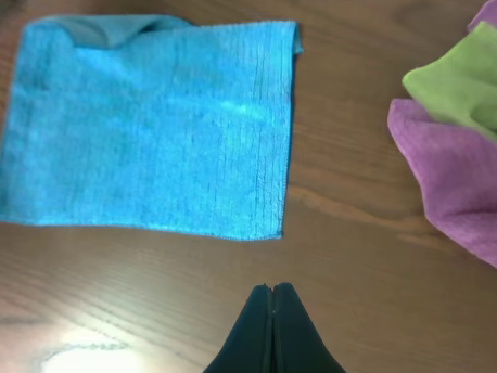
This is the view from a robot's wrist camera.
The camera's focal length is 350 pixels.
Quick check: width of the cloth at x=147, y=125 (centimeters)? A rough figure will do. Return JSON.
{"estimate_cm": 32}
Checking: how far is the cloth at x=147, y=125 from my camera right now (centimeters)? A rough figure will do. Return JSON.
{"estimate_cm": 39}
